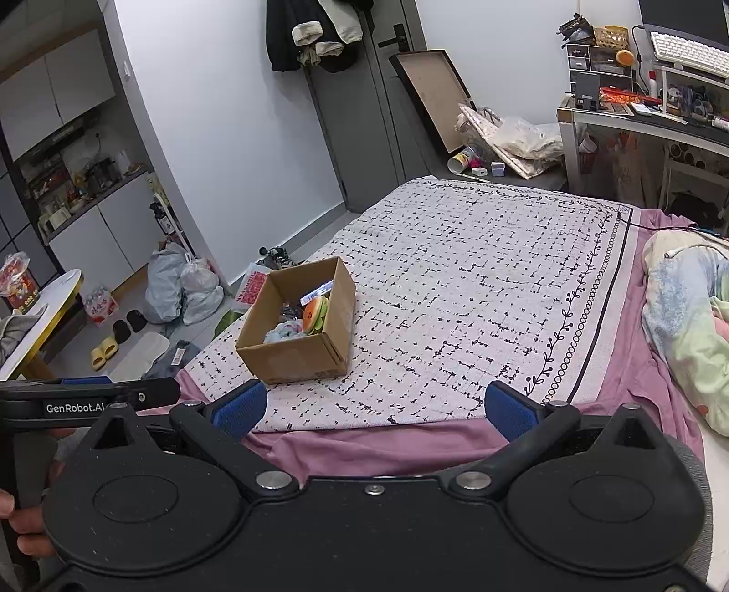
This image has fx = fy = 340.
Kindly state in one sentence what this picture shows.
The picture shows an open cardboard box on a patterned white cloth in a cluttered room, viewed from behind a black gripper with blue pads.
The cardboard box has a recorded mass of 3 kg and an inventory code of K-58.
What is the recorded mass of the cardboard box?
The recorded mass of the cardboard box is 3 kg.
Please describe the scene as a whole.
The photograph shows a cluttered living space in which a white cloth with a dark pattern is spread over a pink one, with an open cardboard box of assorted items resting on it. A desk holding a keyboard stands at the upper right, while a kitchen area with white cabinets, bags and footwear is visible on the left. Black gripper equipment occupies the foreground, and part of a hand is visible at the left edge.
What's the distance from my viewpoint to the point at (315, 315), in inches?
18.8 inches.
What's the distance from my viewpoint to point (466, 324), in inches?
19.6 inches.
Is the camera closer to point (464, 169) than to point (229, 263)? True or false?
True.
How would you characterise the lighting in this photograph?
Fairly even indoor lighting.
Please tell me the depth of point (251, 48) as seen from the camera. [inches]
48.8 inches.
